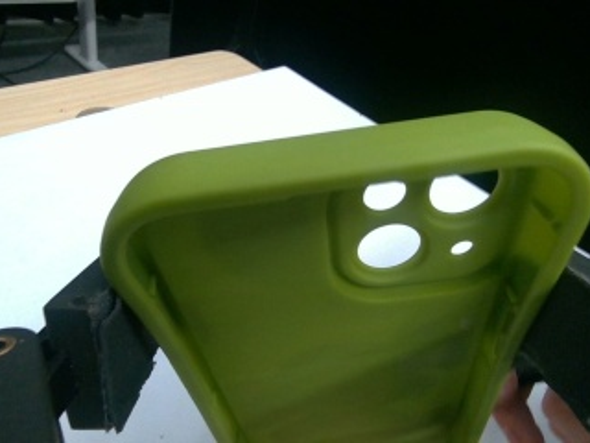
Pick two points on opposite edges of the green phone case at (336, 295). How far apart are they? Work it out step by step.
Real size ~ 7.6 cm
Edge pixels: (144, 321), (564, 265)
Apparent size = sqrt((564 - 144)**2 + (321 - 265)**2) = 424 px
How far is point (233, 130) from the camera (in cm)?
38.3
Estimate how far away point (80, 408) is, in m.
0.069
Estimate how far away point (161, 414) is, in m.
0.194
